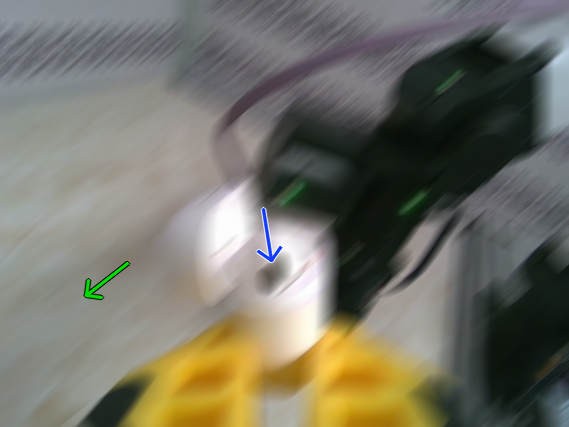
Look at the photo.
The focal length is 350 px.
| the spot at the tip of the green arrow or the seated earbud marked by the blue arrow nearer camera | The seated earbud marked by the blue arrow |
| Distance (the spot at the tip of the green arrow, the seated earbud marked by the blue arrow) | 32.3 cm |
